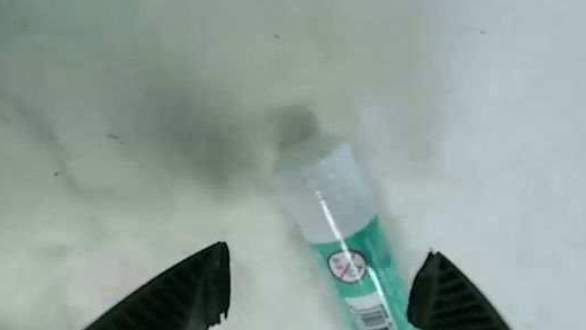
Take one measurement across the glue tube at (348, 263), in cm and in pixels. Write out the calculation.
Physical span ≈ 2.2 cm
Edge pixels: (325, 273), (390, 247)
Span in the image = √((390 - 325)² + (273 - 247)²) = 70 px
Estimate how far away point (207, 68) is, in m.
0.139
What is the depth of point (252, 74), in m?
0.142
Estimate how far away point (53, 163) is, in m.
0.144
